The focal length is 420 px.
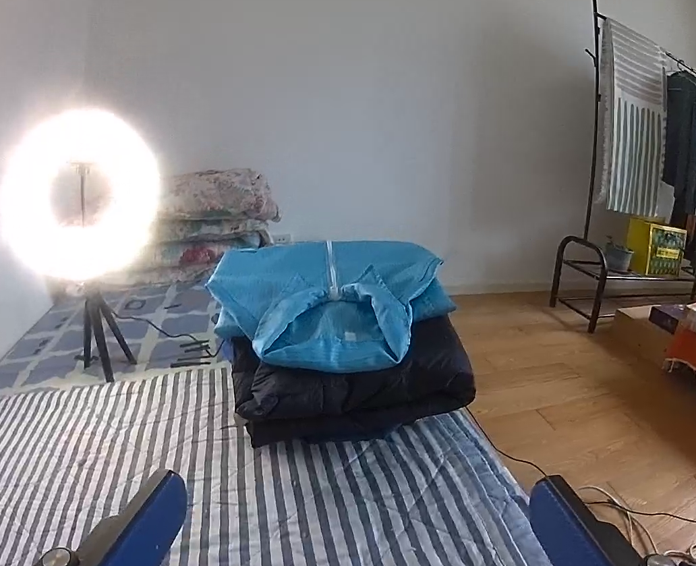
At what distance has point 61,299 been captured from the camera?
112.3 centimetres

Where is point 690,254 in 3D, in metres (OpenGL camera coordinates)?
(1.960, 0.256, -1.790)

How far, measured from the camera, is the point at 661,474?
2.572 feet

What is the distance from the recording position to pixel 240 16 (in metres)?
1.522

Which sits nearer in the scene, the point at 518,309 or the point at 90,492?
the point at 90,492

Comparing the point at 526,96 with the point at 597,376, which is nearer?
the point at 597,376

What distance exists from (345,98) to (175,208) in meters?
0.975

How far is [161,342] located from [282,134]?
120.8 cm

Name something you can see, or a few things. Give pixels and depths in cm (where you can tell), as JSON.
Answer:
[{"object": "clothes rack", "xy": [591, 152]}, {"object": "tripod", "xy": [82, 200], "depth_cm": 64.1}, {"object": "striped quilt", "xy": [318, 544], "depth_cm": 35.4}, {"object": "light blue garment", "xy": [332, 301], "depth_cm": 55.5}, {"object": "dark padded jacket", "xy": [352, 389], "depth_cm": 45.8}]

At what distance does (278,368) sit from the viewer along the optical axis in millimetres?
469

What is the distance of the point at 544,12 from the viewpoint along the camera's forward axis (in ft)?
5.675

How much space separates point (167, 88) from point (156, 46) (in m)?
0.221

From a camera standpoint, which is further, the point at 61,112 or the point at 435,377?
the point at 61,112

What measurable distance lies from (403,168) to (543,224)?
0.874 m

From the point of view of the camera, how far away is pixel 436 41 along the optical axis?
172.4 centimetres

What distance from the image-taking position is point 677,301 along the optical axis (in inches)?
78.15

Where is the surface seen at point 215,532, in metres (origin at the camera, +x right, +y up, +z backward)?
(-0.143, -0.258, -0.363)

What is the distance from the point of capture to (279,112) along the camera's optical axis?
1.703 meters
